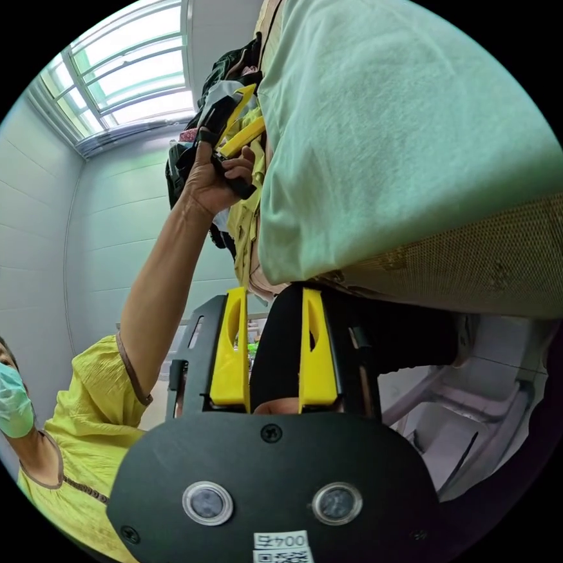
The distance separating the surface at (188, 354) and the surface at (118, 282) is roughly 2.771 m.
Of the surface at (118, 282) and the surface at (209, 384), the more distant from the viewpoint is the surface at (118, 282).
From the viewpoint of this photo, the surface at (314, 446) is 0.038 m away.
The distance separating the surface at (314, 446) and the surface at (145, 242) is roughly 2.660 m.
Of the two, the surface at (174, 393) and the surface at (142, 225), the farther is the surface at (142, 225).
